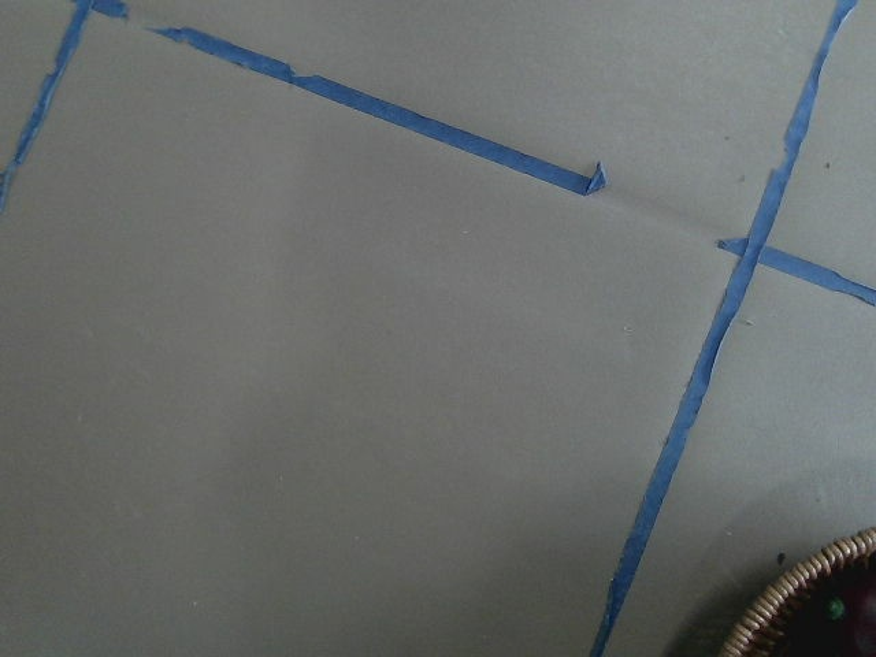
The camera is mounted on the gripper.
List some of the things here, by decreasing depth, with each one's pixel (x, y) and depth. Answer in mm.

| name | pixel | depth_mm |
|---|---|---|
| blue tape strip | [71, 39] | 359 |
| blue tape strip | [397, 115] | 349 |
| blue tape strip | [826, 278] | 335 |
| blue tape strip | [690, 405] | 334 |
| brown wicker basket | [761, 628] | 292 |

